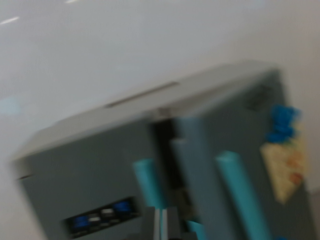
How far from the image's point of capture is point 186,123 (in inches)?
11.63

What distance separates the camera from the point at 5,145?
584 millimetres

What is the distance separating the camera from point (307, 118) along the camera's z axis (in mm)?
667

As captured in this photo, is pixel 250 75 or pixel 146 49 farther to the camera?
pixel 146 49

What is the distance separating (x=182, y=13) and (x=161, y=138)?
31.8 centimetres

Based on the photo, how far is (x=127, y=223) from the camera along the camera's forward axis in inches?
15.08

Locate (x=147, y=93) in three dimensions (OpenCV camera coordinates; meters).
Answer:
(-0.028, -0.056, 0.573)

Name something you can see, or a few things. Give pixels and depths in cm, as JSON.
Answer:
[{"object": "blue magnet", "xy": [282, 122], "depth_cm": 38.2}, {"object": "grey fridge", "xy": [90, 170], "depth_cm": 36.2}, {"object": "teal handle", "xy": [242, 195], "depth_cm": 30.7}, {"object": "pale note", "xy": [287, 167], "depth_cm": 39.0}]

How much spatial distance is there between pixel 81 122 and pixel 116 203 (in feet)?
0.45

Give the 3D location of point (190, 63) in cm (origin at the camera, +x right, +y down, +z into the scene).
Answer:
(5.7, -12.0, 61.0)

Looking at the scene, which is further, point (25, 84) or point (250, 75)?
point (25, 84)

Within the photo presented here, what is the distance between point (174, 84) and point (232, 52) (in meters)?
0.16

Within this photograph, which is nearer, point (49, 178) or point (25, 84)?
point (49, 178)

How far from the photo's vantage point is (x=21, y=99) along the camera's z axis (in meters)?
0.57

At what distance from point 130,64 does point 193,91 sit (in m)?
0.22

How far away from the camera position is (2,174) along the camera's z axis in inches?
23.32

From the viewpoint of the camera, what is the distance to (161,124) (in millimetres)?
374

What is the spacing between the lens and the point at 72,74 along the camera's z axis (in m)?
0.58
